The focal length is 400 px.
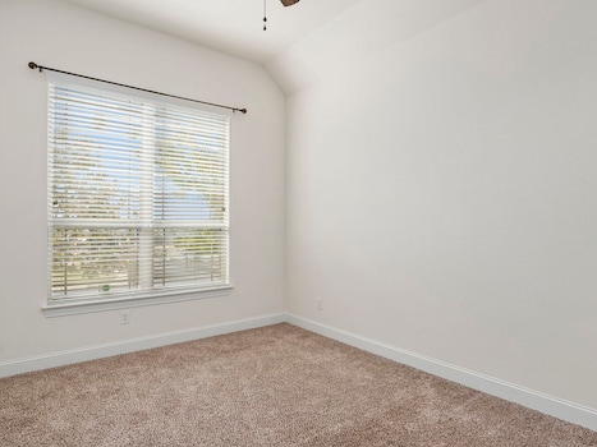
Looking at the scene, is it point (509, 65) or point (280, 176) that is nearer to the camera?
point (509, 65)

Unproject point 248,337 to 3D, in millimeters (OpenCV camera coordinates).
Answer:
(-500, 1153, 4028)

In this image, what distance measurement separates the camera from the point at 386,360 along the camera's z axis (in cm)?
340

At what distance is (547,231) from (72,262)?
3.55 metres

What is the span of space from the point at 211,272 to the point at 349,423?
2.30m

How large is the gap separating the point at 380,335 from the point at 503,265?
130 centimetres

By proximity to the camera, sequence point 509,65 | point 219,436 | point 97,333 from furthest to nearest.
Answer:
point 97,333 > point 509,65 > point 219,436

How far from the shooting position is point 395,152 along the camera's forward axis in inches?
135

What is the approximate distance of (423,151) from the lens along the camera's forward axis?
3188mm

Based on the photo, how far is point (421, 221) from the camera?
321 cm

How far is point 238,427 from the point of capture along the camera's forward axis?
230 cm

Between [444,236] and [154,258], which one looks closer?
[444,236]

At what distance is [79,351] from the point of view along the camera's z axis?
333cm

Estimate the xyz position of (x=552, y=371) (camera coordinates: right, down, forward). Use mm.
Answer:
(1567, 908, 2437)

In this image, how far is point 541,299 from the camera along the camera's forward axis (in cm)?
249

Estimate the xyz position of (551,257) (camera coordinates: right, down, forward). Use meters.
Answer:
(1.57, 0.21, 2.45)

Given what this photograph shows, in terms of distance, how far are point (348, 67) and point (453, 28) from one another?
3.61ft

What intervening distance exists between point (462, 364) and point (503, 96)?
6.32 ft

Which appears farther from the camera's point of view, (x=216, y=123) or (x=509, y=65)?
(x=216, y=123)

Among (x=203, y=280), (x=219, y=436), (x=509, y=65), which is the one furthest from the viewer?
(x=203, y=280)

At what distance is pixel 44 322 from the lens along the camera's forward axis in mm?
3192

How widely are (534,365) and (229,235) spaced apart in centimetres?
294

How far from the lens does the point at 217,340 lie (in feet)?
13.0
